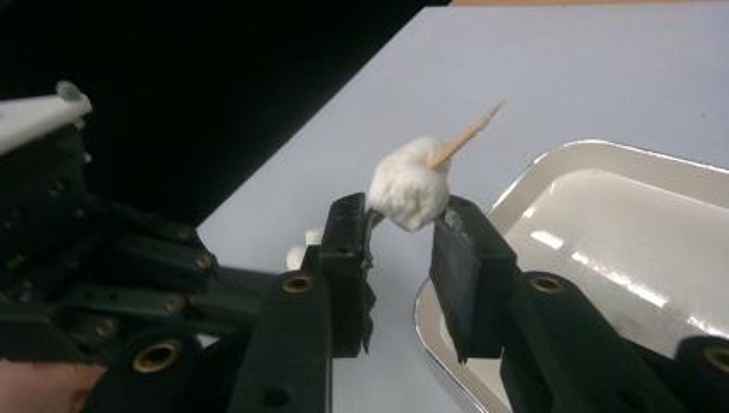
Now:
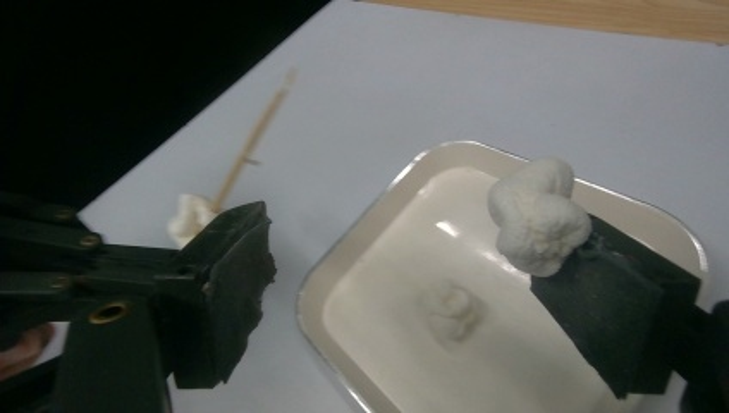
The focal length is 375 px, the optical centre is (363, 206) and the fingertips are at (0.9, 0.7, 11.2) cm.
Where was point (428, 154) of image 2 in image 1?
[548, 155]
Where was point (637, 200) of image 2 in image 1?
out of view
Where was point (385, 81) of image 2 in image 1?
[487, 85]
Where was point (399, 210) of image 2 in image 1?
[514, 221]
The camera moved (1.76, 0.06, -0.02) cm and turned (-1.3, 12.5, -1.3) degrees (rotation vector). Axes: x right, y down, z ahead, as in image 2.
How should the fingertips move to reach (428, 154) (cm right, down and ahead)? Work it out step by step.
In image 1: (548, 155)
Lens distortion: small
Corrected for the turn = (548, 155) rotated by (1.3, -12.5, 1.3) degrees = (456, 154)
Shift in x = 456 - 428 = 28 px
Pixels from centre = 456 - 363 = 93 px
Depth = (focal length · move right - pixels from centre · move ahead) / shift = (375 · 1.76 - 93 · (-0.02)) / 28 = (660 - (-1.86)) / 28 = 661.86 / 28 = 23.6 cm
Right of the camera = (x - centre x) · depth / focal length = (428 - 363) · 23.6 / 375 = 4.1 cm
Down from the camera = (y - centre y) · depth / focal length = (154 - 206) · 23.6 / 375 = -3.3 cm
From the fingertips = (right, down, depth) - fingertips = (4.1, -3.3, 23.6) - (0.9, 0.7, 11.2) = (3.2, -4.0, 12.4) cm
Between the fingers? no
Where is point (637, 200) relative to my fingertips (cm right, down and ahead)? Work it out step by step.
In image 1: out of view, so can't triangulate
Depth ≈ 17.2 cm
Right of the camera = (x - centre x) · depth / focal length = (637 - 363) · 17.2 / 375 = 12.6 cm
Down from the camera = (y - centre y) · depth / focal length = (200 - 206) · 17.2 / 375 = -0.3 cm
From the fingertips = (right, down, depth) - fingertips = (12.6, -0.3, 17.2) - (0.9, 0.7, 11.2) = (11.7, -1.0, 6.0) cm
Between the fingers? no
